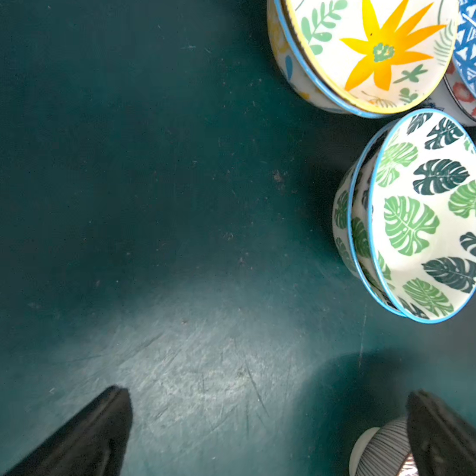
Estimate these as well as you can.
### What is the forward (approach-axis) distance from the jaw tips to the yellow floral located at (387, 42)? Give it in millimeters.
172 mm

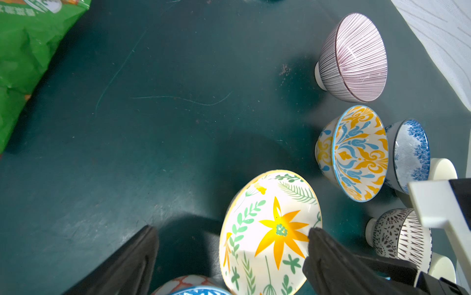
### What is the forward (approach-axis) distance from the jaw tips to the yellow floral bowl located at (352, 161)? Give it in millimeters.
150 mm

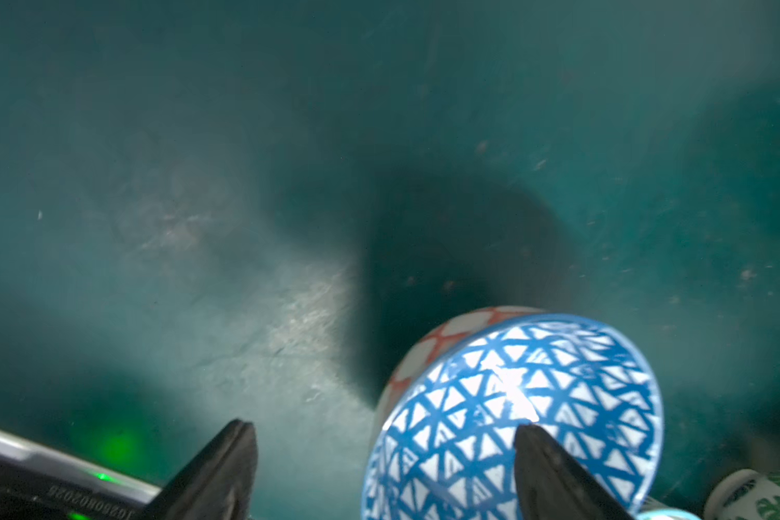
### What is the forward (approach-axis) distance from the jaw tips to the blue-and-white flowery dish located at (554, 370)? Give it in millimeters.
55 mm

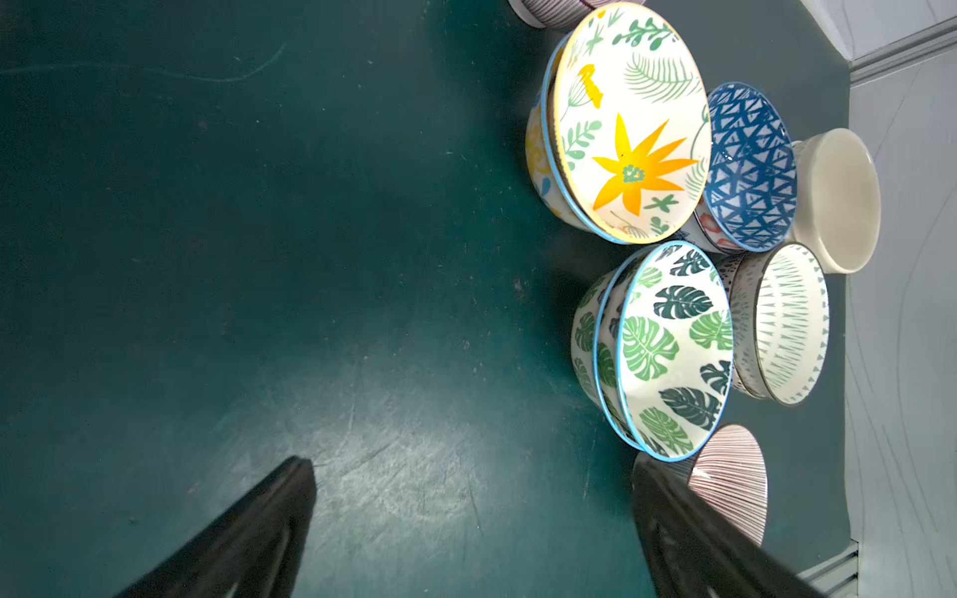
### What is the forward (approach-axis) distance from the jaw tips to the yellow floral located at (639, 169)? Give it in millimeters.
178 mm

